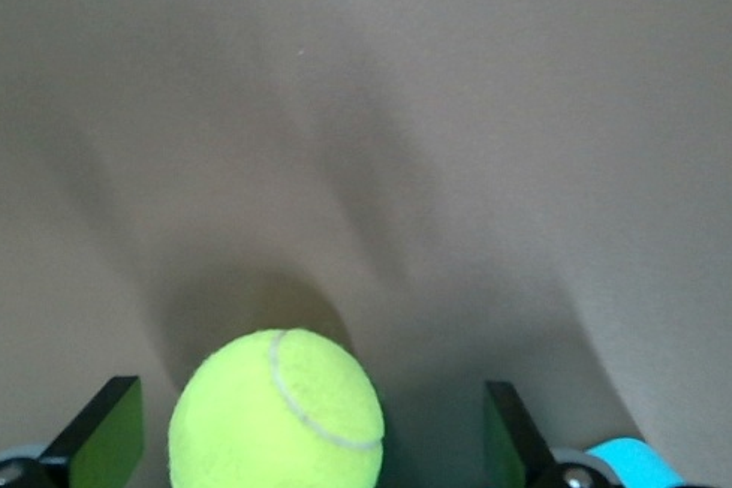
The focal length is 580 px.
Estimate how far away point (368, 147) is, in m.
0.198
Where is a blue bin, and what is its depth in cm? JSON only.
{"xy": [630, 467], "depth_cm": 19.7}
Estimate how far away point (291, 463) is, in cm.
14.4
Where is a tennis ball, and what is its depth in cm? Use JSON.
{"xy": [277, 433], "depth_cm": 14.6}
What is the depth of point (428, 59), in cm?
19.3
